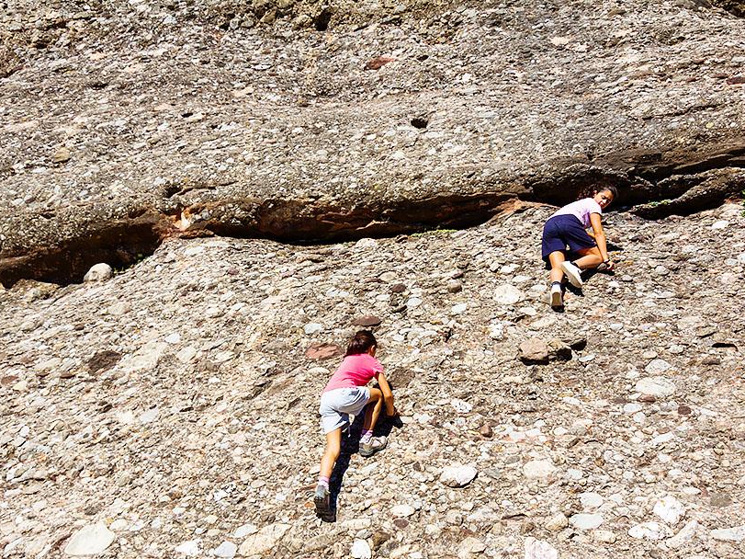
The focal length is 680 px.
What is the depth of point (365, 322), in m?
6.38
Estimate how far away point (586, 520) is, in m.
4.17
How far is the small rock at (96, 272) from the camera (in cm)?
824.2
